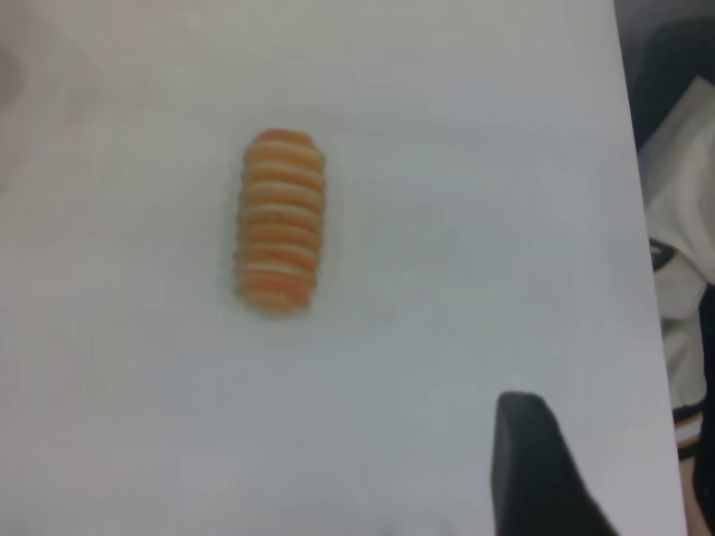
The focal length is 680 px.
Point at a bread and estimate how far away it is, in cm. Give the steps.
Position in the image: (280, 218)
Edge pixels: (238, 219), (322, 225)
Apparent size = sqrt((322 - 238)^2 + (225 - 219)^2) = 84 px
Physical size ≈ 6.0 cm
Depth = focal length * physical size / apparent size = 680 * 6.0 / 84 = 48.6 cm
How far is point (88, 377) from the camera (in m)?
0.463
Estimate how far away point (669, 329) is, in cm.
67.8
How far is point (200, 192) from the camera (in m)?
0.524
